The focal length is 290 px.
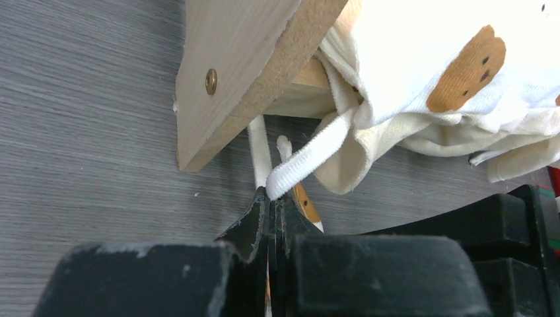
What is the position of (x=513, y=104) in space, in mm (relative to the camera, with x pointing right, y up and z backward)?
(139, 32, -168)

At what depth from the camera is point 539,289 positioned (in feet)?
0.330

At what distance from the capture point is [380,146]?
0.474 ft

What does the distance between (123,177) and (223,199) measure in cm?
7.1

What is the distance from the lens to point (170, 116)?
21.6 centimetres

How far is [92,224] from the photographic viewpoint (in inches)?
6.94

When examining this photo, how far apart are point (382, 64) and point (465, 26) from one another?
0.034m

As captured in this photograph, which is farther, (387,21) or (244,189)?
(244,189)

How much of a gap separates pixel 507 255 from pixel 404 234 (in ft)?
0.158

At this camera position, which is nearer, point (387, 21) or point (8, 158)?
point (387, 21)

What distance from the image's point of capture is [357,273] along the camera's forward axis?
0.032 m

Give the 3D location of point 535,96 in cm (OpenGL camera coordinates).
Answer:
(15.6, 3.9, -17.3)

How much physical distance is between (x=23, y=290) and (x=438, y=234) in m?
0.221

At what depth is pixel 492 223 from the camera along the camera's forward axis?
11.7 centimetres

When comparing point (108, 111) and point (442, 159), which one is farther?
point (442, 159)

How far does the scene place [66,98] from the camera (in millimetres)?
186

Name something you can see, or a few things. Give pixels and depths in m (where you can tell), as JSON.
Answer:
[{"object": "pet bed", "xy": [232, 73], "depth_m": 0.112}, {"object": "white cushion tie", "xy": [309, 158]}]

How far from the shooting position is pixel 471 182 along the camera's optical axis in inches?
15.39
